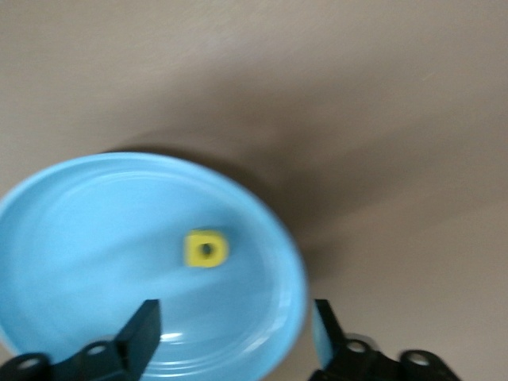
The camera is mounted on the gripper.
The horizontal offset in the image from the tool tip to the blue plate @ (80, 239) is ten centimetres left.
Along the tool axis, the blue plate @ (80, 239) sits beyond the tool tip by four centimetres.
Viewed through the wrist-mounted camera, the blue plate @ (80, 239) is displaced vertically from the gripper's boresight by three centimetres up.
